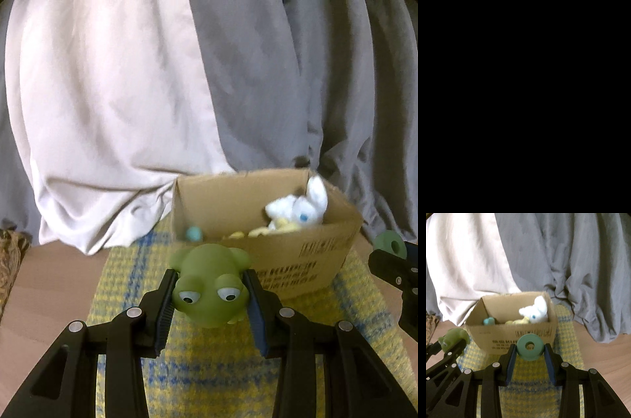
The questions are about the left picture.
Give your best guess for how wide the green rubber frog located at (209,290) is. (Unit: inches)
1.2 inches
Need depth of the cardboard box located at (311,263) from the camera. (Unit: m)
0.230 meters
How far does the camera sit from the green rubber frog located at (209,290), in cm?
8.9 centimeters
